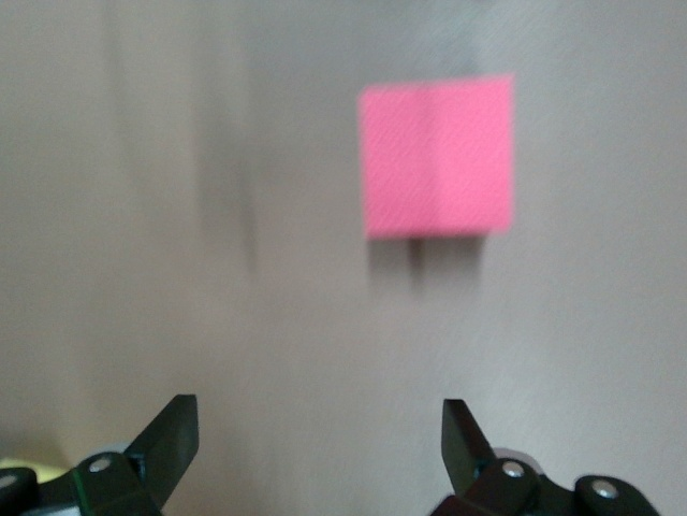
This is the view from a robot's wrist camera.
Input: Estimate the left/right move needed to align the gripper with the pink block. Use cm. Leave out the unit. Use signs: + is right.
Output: 4.6
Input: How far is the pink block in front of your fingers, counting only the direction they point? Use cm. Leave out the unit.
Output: 1.5
